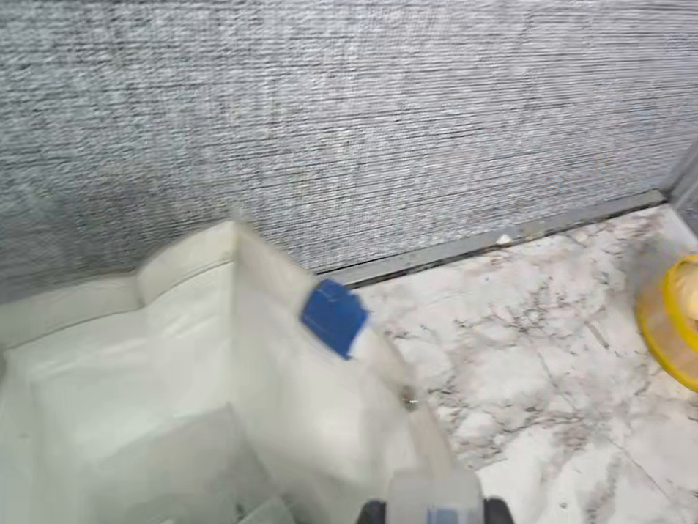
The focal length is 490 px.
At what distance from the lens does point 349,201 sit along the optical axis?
529mm

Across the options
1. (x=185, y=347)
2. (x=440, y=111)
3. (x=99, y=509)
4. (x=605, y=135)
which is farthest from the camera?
(x=605, y=135)

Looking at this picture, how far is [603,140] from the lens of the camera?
62.2 centimetres

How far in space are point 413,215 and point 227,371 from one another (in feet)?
0.913

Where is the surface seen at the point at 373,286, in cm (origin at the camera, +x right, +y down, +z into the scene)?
(3.2, 2.5, 56.2)

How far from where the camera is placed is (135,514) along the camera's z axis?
0.413 metres

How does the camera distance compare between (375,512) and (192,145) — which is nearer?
(375,512)

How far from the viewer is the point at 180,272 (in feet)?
1.000

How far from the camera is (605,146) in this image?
63.3cm

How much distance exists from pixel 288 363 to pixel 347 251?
0.873ft

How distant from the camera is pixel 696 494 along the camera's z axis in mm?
487

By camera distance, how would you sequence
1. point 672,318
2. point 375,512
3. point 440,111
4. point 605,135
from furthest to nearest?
1. point 605,135
2. point 672,318
3. point 440,111
4. point 375,512

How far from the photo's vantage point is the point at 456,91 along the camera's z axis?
464 mm

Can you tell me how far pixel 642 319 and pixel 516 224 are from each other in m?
0.199

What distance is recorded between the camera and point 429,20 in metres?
0.396

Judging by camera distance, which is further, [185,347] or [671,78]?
[671,78]

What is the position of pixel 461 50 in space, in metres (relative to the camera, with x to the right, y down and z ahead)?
(0.104, -0.179, 0.429)

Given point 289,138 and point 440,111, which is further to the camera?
point 440,111

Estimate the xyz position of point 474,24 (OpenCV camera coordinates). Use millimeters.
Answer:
(112, -195, 413)

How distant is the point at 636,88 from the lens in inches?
22.14

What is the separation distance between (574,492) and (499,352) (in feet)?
0.489

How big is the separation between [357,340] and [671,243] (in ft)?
2.071

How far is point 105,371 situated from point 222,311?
75mm
